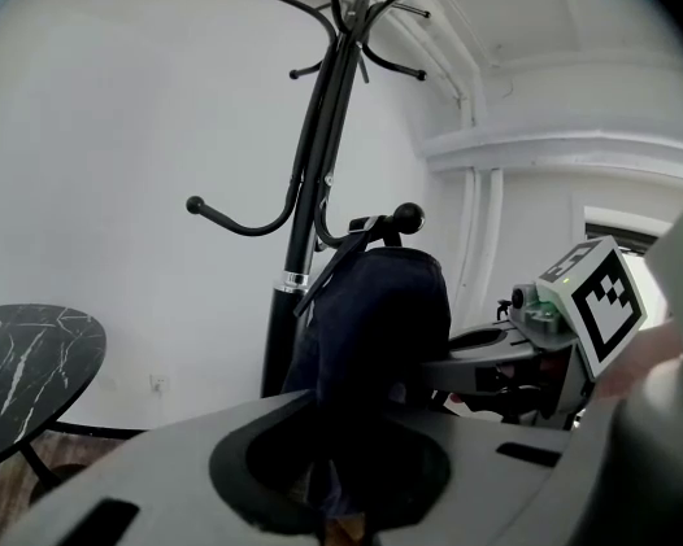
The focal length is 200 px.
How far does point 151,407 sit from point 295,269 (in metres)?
1.010

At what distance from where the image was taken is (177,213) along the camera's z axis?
0.567m

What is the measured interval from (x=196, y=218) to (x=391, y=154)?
3.909 ft

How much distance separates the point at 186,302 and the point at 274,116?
2.904ft

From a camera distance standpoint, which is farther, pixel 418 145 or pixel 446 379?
pixel 418 145

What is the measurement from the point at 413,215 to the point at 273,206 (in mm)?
780

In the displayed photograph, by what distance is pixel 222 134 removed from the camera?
2.033 ft

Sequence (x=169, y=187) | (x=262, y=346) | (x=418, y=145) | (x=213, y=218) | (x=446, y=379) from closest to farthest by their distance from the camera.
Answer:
(x=446, y=379) → (x=213, y=218) → (x=169, y=187) → (x=262, y=346) → (x=418, y=145)

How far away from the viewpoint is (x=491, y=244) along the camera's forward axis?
1.187 m

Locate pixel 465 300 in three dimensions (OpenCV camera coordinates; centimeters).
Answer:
(87.2, 17.4, 126.4)

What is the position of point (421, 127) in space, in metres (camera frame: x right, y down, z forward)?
(0.669, -1.197, 1.398)

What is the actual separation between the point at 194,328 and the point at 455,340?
2.815 feet

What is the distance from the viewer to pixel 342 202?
1.011 meters

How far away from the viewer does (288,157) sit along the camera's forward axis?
80.3 cm

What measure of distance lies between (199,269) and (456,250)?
161.9cm

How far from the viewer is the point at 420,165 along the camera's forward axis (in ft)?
4.657

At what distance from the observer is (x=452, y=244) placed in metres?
1.466

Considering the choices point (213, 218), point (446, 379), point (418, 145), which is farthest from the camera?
point (418, 145)

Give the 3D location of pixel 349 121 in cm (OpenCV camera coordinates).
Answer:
(6.3, -85.5, 97.4)

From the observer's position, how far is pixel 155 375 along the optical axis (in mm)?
530

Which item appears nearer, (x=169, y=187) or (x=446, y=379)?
(x=446, y=379)

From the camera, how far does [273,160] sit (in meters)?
0.764
